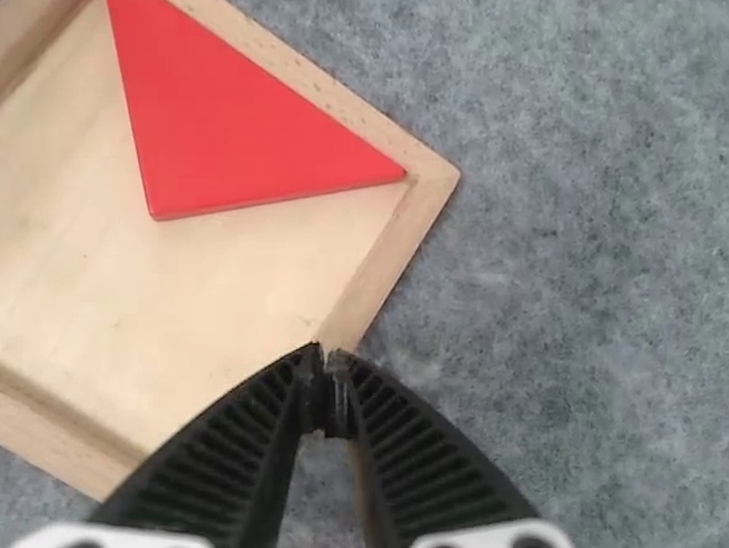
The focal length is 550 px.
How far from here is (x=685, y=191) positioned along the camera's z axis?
0.186 m

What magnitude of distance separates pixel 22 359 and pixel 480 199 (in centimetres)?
13.1

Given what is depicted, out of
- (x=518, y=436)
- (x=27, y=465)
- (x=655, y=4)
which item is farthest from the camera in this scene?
(x=655, y=4)

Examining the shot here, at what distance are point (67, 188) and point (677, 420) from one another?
0.624ft

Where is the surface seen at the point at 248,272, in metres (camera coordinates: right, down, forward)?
(-0.032, -0.001, 0.151)

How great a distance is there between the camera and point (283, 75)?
0.152m

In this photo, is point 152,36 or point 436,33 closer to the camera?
point 152,36

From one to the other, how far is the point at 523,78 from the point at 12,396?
6.61 inches

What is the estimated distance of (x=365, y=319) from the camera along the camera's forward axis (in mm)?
150

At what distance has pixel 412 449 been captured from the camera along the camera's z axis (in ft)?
0.314

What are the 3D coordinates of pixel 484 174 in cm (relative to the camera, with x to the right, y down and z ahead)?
(3.7, -3.1, 17.1)

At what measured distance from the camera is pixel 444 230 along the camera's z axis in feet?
0.544

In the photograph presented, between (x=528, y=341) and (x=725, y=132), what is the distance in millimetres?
105

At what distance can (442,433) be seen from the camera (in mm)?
99

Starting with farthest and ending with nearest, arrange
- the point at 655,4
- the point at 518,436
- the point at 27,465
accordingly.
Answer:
the point at 655,4 > the point at 518,436 > the point at 27,465

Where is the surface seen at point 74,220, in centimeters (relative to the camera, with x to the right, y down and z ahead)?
(-7.4, -1.4, 14.3)

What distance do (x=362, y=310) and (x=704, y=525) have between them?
0.423 feet

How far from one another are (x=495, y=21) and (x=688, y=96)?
7.3 centimetres

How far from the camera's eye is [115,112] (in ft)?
0.484

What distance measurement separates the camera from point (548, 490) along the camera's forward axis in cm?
16.4

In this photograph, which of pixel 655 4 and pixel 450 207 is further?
pixel 655 4

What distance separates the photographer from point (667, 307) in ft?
0.589
